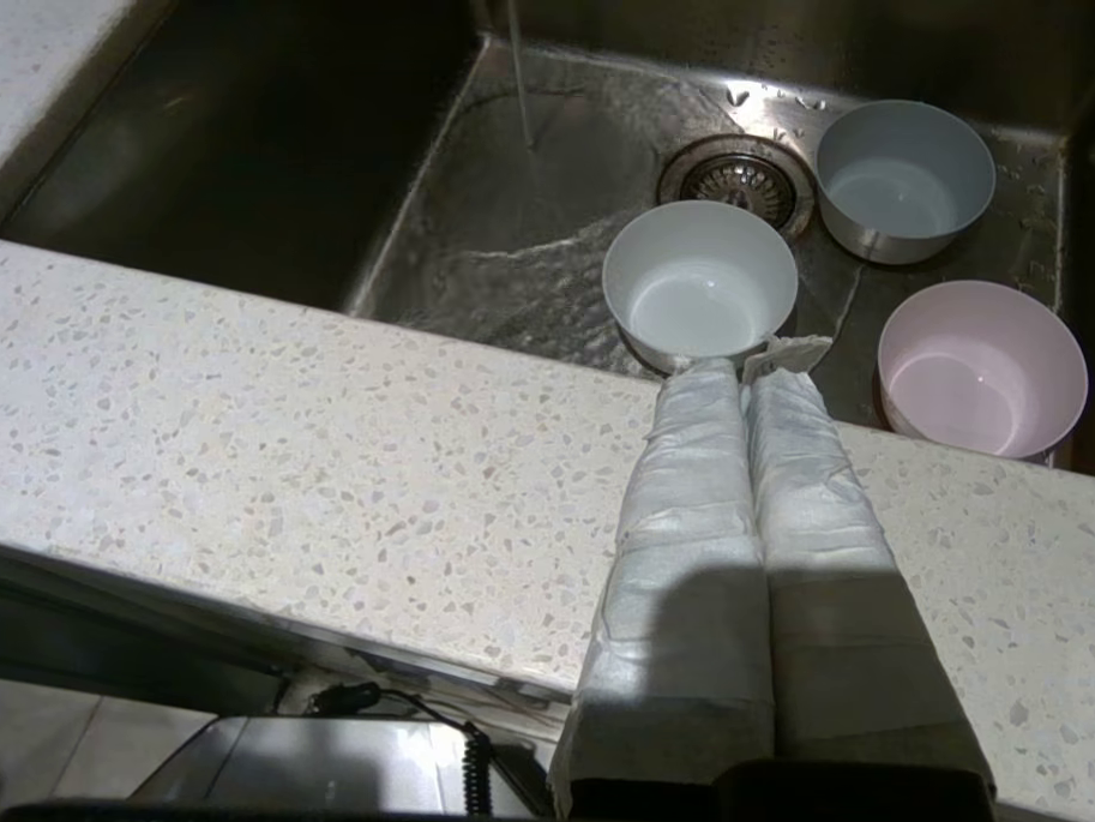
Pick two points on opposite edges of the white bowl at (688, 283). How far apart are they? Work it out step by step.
Actual size ≈ 12.8 cm
Opposite edges: (606, 302), (794, 259)
Size in pixels = √((794 − 606)² + (302 − 259)²) = 193 px
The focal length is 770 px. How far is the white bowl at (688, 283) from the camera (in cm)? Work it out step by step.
Depth = focal length × actual size / size in pixels = 770 × 12.8 / 193 = 51.1 cm
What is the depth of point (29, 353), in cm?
24.6
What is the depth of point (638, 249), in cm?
52.5
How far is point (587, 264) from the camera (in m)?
0.550
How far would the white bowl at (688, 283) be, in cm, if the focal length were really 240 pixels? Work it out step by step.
Depth = focal length × actual size / size in pixels = 240 × 12.8 / 193 = 15.9 cm
